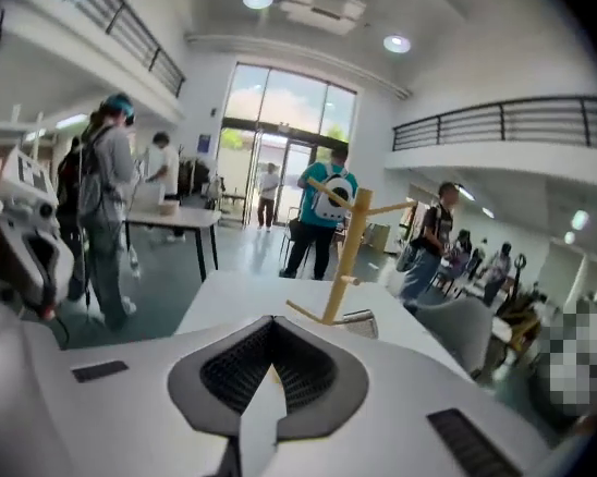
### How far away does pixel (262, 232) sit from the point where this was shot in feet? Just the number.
12

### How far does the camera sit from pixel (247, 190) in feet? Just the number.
13

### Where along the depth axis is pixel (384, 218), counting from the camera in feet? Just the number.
14

